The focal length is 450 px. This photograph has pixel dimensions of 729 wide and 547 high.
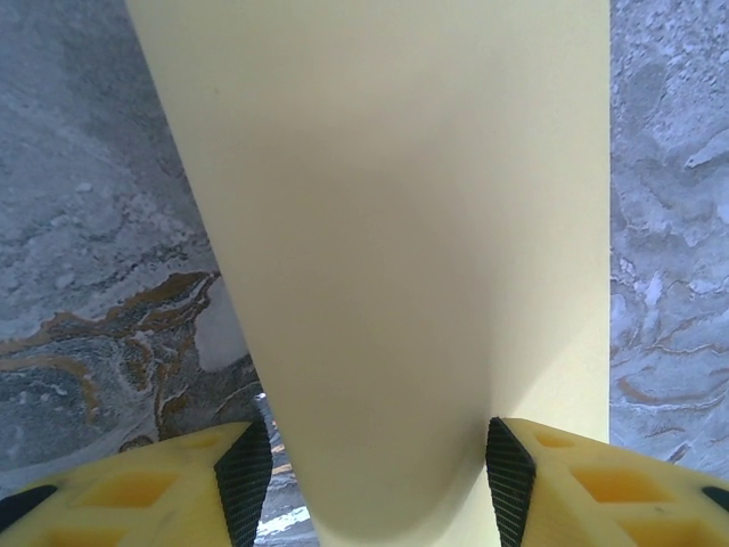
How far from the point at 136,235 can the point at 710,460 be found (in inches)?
7.71

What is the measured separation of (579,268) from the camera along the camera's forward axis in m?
0.105

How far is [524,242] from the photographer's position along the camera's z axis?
3.78 inches

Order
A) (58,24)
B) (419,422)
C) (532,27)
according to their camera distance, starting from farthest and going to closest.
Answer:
(419,422)
(532,27)
(58,24)

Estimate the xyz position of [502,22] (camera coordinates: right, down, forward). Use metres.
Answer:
(0.024, -0.045, 0.079)

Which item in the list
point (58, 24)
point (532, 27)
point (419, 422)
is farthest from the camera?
point (419, 422)

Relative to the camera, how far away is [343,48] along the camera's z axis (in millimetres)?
72

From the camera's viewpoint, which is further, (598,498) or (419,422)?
(419,422)

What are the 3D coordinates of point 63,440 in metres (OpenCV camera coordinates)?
(-0.055, 0.030, 0.079)

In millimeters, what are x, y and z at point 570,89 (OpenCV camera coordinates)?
(40, -37, 89)

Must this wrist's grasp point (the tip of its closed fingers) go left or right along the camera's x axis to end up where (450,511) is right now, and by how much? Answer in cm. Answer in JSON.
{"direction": "right", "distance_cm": 1.9}

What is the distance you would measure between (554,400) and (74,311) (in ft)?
0.359

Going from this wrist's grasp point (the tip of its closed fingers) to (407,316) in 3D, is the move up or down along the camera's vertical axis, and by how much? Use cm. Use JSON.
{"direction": "up", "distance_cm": 2.6}

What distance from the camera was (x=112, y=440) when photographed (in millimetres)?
82

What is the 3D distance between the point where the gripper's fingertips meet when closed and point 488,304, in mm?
38

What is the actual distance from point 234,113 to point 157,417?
0.187ft

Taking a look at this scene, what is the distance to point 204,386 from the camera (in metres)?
0.085

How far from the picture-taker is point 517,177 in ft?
0.296

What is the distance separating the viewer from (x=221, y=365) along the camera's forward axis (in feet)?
0.277

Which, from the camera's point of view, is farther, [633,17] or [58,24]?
[633,17]

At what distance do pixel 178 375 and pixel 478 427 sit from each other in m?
0.070

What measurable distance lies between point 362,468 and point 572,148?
0.084m

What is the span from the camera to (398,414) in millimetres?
99

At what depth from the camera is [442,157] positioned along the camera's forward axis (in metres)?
0.083

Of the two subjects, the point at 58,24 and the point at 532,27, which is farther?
the point at 532,27

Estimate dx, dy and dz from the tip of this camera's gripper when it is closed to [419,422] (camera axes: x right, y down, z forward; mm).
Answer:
(10, -1, 9)
